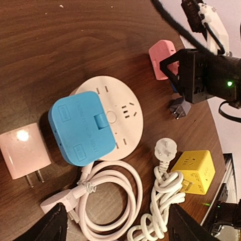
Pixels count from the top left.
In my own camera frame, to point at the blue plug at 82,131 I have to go up.
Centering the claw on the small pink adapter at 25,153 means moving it 8.3cm left and 0.8cm up.
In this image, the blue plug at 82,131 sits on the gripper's left.
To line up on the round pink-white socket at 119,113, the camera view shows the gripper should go up.
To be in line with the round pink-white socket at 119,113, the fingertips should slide 0.2cm right.
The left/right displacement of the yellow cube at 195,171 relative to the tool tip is 12.7cm right.
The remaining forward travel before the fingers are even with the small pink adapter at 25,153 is 5.0cm.
